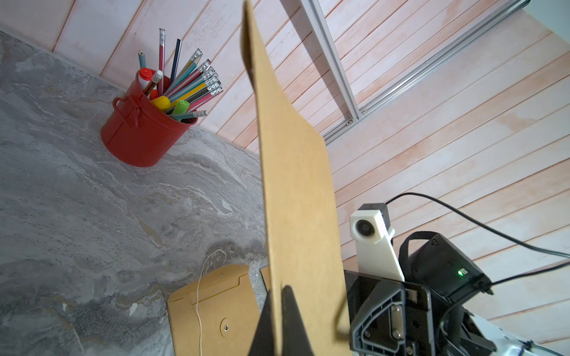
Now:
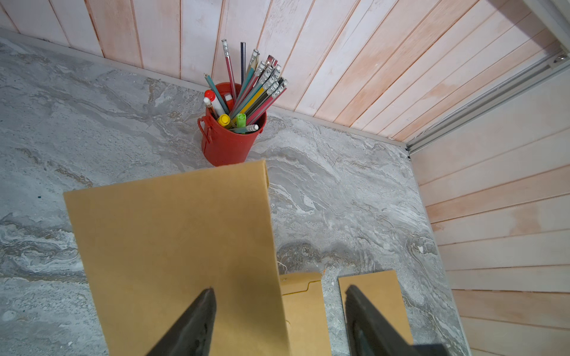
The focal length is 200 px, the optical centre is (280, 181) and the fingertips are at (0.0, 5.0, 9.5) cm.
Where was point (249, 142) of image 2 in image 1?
[180, 133]
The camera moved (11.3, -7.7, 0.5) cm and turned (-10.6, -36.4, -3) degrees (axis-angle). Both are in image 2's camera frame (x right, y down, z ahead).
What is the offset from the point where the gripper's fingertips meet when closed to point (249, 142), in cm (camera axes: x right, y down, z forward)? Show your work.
In image 1: (180, 133)
Lens distortion: small
With the camera's turn undone = (180, 133) rotated by (10.6, 36.4, 3) degrees = (317, 95)
Parallax in x = 317 − 249 = 68 px
Pixels from centre = 317 − 280 = 37 px
Depth = (focal length × move right − pixels from centre × move ahead) ÷ parallax = (200 × 11.3 − 37 × 0.5) ÷ 68 = (2260 − 18.5) ÷ 68 = 2241.5 ÷ 68 = 33.0 cm
Right of the camera ≈ -5.0 cm
Down from the camera ≈ -6.1 cm
From the fingertips = (right, down, depth) − fingertips = (-5.0, -6.1, 33.0) − (0.0, 5.0, 9.5) = (-5.0, -11.1, 23.5) cm
Between the fingers? no
